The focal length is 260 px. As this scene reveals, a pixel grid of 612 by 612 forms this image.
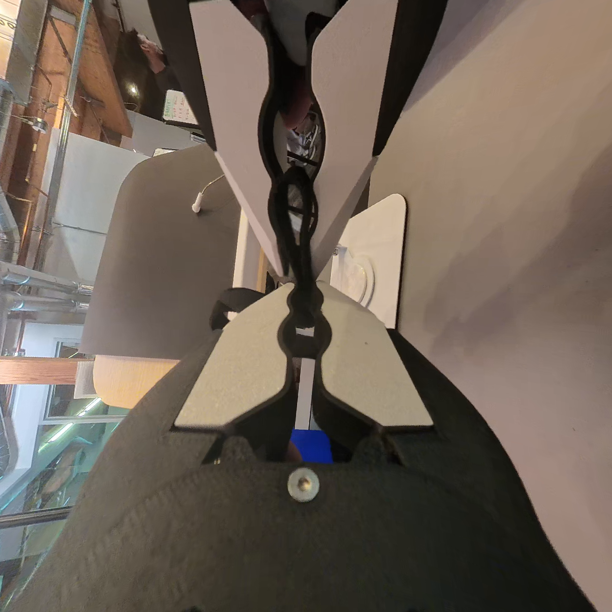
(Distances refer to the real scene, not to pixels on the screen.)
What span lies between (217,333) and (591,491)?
21.6cm

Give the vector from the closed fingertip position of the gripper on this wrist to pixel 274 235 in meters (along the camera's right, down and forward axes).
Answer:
(-0.015, -0.023, -0.024)

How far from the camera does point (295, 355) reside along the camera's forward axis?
18.2cm

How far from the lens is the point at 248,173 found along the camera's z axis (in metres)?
0.106

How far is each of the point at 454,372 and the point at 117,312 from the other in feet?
1.303

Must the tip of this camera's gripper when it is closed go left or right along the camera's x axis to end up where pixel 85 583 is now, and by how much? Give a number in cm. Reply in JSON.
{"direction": "left", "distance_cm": 3.3}

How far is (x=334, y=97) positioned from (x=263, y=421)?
107 millimetres

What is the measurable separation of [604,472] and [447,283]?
0.502ft

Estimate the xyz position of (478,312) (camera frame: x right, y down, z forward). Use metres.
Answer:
(0.142, 0.005, 0.211)

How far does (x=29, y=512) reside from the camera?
113.4cm

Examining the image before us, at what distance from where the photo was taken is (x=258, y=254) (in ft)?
0.881

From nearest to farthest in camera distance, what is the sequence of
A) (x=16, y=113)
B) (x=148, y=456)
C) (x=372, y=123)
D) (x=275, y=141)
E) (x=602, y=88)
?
(x=148, y=456)
(x=372, y=123)
(x=275, y=141)
(x=602, y=88)
(x=16, y=113)

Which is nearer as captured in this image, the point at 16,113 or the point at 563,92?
the point at 563,92

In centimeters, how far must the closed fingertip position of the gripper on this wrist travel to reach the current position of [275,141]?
7.0

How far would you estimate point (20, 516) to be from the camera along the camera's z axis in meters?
1.115

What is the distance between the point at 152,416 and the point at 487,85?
343mm

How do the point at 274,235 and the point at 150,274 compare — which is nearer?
the point at 274,235

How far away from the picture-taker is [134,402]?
0.288 meters

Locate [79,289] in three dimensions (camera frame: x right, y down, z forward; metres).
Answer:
(-3.040, -0.220, 3.442)

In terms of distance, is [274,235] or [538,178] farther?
[538,178]

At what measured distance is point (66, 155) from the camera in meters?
3.588

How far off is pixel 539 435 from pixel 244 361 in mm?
201

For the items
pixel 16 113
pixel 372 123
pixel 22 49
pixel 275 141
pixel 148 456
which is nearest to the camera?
pixel 148 456

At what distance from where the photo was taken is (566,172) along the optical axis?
16.9 centimetres

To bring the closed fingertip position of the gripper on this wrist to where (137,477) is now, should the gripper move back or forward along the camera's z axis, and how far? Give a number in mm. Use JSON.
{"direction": "back", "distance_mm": 89}

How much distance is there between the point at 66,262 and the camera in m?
3.569

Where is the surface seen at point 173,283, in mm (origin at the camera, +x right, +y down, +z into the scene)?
(-156, -27, 304)
